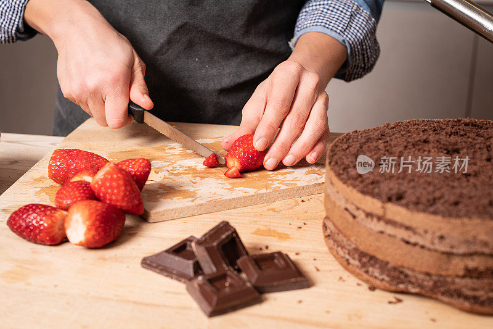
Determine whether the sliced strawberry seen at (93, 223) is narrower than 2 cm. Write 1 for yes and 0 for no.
0

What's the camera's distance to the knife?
68.3 cm

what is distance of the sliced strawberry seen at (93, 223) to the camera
51.1 cm

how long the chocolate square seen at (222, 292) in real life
4.9 cm

